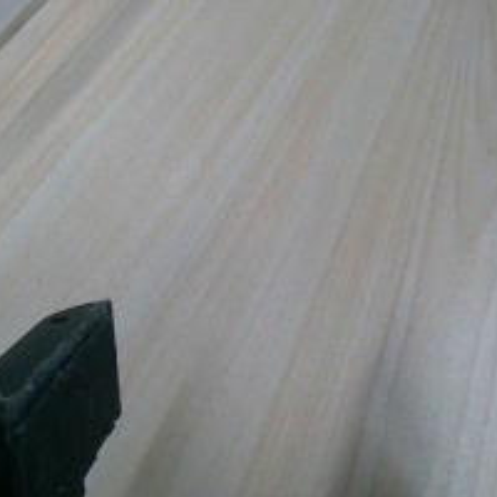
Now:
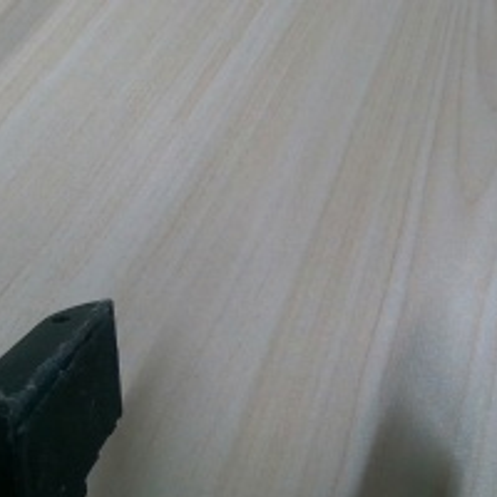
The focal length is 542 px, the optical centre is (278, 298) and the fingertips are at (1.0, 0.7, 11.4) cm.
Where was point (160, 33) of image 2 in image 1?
[190, 88]
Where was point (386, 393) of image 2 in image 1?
[392, 408]
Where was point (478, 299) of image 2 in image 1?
[476, 325]
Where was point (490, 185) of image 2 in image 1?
[488, 222]
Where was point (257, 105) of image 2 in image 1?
[276, 151]
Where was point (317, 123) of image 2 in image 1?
[330, 167]
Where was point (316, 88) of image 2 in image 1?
[330, 136]
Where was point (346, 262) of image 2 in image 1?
[356, 291]
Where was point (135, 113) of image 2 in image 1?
[169, 158]
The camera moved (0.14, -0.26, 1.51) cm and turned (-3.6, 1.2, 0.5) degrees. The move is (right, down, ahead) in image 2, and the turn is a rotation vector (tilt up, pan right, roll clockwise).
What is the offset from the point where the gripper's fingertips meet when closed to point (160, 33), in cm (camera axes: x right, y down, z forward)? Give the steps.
In image 1: (190, 88)
Lens distortion: small
Without the rotation = (190, 88) rotated by (3.6, -1.2, -0.5) degrees = (174, 48)
Parallax in y = 48 − 33 = 15 px
Pixels from centre = 48 − 298 = -250 px
Depth = (focal length × move down − pixels from centre × move ahead) / parallax = (542 × (-0.26) − (-250) × 1.51) / 15 = (-140.92 − (-377.5)) / 15 = 236.58 / 15 = 15.8 cm
Right of the camera = (x − centre x) × depth / focal length = (160 − 278) × 15.8 / 542 = -3.4 cm
Down from the camera = (y − centre y) × depth / focal length = (33 − 298) × 15.8 / 542 = -7.7 cm
Offset = (right, down, depth) − fingertips = (-3.4, -7.7, 15.8) − (1.0, 0.7, 11.4) = (-4.4, -8.4, 4.4) cm
Between the fingers? no
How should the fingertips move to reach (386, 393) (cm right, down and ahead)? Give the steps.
In image 1: (392, 408)
Lens distortion: small
Without the rotation = (392, 408) rotated by (3.6, -1.2, -0.5) degrees = (380, 372)
Parallax in y = 372 − 393 = -21 px
Pixels from centre = 372 − 298 = 74 px
Depth = (focal length × move down − pixels from centre × move ahead) / parallax = (542 × (-0.26) − 74 × 1.51) / (-21) = (-140.92 − 111.74) / (-21) = -252.66 / (-21) = 12.0 cm
Right of the camera = (x − centre x) × depth / focal length = (386 − 278) × 12.0 / 542 = 2.4 cm
Down from the camera = (y − centre y) × depth / focal length = (393 − 298) × 12.0 / 542 = 2.1 cm
Offset = (right, down, depth) − fingertips = (2.4, 2.1, 12.0) − (1.0, 0.7, 11.4) = (1.4, 1.4, 0.6) cm
Between the fingers? maybe
